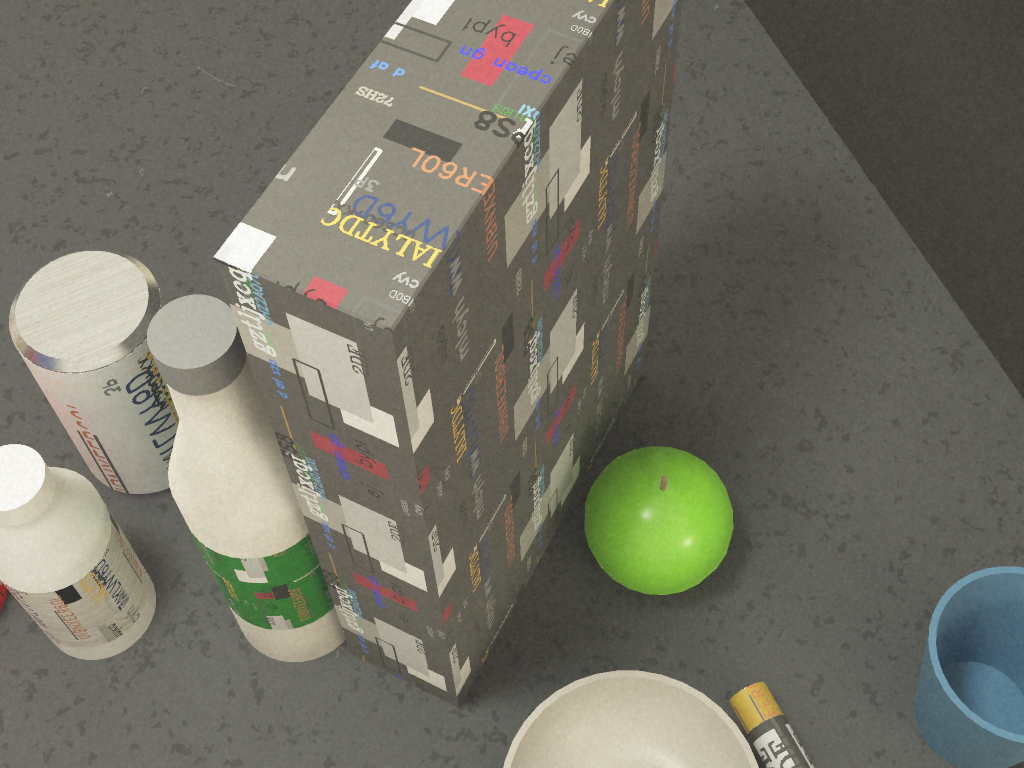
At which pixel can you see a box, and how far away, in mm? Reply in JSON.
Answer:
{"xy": [458, 306], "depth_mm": 407}

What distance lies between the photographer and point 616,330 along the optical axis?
0.620 m

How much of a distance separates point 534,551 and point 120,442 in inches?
7.84

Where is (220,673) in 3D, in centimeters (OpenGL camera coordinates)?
(-13.5, -13.4, -63.8)

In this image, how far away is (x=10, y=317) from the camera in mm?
601

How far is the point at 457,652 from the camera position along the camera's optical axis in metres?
0.580

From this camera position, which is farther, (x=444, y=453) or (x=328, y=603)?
(x=328, y=603)

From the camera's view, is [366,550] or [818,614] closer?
[366,550]

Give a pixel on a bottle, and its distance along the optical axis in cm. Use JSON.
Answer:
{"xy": [239, 484], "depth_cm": 50.7}

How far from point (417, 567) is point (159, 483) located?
8.84 inches

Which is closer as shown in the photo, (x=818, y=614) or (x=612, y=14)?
(x=612, y=14)

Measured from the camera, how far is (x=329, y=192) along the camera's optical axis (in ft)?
1.282

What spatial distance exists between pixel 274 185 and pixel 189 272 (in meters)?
0.384

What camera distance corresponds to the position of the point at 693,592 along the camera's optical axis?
65.3 cm

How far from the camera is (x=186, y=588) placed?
0.661m

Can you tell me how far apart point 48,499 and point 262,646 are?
0.131 meters

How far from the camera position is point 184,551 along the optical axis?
0.671 m

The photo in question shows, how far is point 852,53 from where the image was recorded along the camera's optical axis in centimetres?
96.1

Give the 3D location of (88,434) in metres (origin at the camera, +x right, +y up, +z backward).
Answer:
(-0.196, -0.023, -0.635)
